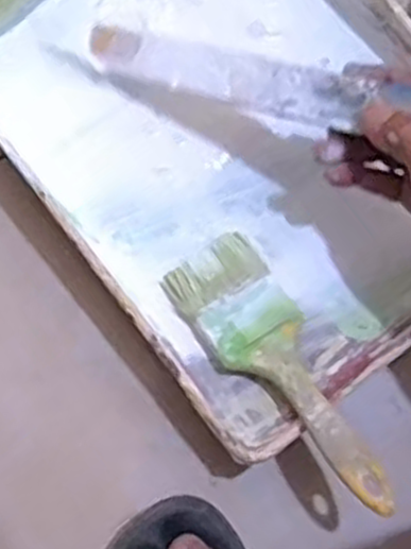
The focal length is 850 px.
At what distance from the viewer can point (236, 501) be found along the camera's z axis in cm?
59.6

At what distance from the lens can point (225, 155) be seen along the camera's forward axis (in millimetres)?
605

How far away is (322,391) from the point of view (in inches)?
22.15

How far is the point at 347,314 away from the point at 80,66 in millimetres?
260

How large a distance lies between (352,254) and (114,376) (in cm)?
18.8

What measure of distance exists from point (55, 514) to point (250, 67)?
33.3 centimetres

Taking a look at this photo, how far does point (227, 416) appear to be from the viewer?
1.857 feet

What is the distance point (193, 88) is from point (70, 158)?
10.2cm

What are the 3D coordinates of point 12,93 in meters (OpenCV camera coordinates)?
(-0.139, -0.129, 0.602)

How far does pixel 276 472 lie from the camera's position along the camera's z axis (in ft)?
1.97

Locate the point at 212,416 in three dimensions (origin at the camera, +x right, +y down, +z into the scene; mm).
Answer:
(5, 92, 552)

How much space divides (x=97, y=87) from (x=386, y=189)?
0.22 metres

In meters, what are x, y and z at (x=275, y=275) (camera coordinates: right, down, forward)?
(0.048, 0.001, 0.589)

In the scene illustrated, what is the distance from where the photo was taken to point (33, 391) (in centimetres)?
60.4

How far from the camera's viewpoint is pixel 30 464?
1.956 feet

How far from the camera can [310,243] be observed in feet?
1.96

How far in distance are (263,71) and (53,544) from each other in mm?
350

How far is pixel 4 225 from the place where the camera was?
61.4cm
